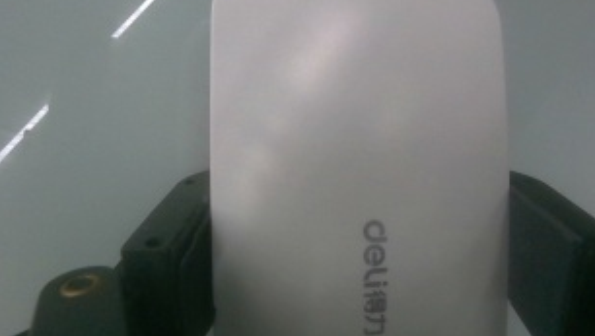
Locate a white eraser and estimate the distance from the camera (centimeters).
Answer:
(354, 179), 8.3 centimeters

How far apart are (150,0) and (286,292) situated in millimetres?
77

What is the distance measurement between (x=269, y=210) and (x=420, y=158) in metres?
0.032

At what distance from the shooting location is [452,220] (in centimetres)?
8.5

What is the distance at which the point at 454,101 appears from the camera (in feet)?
0.285

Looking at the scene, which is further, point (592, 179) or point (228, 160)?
point (592, 179)

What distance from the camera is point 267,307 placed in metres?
0.083

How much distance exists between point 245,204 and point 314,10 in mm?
42

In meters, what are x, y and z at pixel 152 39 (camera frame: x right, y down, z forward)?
(-0.031, -0.028, 0.093)

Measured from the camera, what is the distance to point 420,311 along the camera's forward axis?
0.084 meters

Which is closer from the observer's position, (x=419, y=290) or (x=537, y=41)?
(x=419, y=290)

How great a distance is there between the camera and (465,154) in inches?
3.40

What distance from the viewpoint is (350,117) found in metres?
0.084

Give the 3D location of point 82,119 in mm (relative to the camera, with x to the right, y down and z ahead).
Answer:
(-54, -12, 108)

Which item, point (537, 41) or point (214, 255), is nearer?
point (214, 255)

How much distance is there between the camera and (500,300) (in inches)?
3.45

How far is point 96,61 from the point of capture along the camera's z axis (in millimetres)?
109
